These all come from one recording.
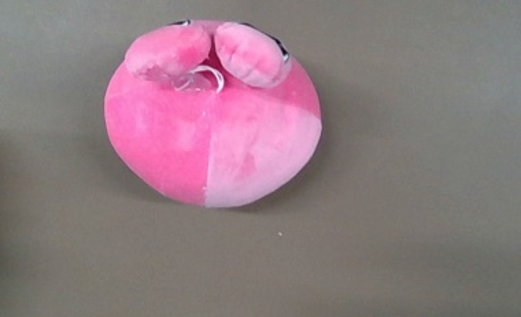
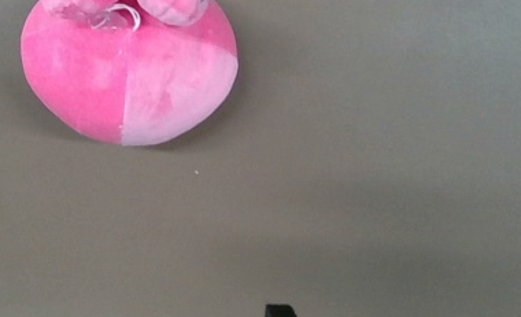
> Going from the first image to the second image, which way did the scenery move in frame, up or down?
up
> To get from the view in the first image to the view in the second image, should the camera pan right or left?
right
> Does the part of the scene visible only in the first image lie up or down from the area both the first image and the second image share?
up
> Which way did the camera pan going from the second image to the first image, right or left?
left
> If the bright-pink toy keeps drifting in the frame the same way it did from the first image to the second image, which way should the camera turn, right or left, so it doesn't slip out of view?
left
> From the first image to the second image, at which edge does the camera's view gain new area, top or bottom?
bottom
